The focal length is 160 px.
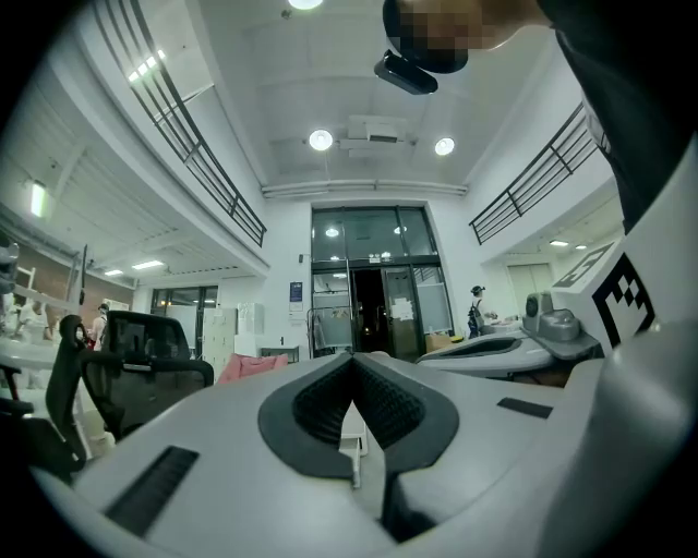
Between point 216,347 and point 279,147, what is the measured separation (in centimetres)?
549.4

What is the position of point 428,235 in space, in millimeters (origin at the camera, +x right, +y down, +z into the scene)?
(2457, -1214, 4935)

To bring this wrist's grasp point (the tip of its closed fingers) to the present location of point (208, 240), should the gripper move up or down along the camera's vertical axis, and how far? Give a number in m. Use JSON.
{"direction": "up", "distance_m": 0.555}

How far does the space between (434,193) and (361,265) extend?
3668 mm

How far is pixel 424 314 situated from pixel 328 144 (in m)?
4.932

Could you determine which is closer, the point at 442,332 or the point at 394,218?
the point at 442,332

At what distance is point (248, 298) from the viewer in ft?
11.942

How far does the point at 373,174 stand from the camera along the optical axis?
4.818 metres

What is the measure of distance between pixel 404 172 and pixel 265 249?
4998 millimetres

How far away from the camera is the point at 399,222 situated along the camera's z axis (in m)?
4.955

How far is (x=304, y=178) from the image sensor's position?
471.2cm

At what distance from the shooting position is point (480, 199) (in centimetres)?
416.0

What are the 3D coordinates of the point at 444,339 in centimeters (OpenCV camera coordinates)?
(216.2, 153.5, 338.7)

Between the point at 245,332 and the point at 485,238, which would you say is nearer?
the point at 245,332

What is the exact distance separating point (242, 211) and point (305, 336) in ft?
10.101

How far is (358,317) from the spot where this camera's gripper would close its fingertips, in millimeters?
4001

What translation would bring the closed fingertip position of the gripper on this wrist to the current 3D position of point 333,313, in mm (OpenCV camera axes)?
(-450, 911, 3804)

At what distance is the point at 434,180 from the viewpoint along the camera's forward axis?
4.982 metres

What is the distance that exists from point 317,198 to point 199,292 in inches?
180.13

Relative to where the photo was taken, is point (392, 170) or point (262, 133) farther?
point (392, 170)

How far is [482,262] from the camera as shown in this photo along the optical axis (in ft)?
14.022

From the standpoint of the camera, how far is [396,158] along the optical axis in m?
4.550

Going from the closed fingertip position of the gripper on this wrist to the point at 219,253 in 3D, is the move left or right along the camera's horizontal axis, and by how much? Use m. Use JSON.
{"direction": "left", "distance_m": 2.305}

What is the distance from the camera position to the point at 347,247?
4585 mm

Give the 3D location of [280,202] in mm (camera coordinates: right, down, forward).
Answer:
(-2133, -2170, 4532)
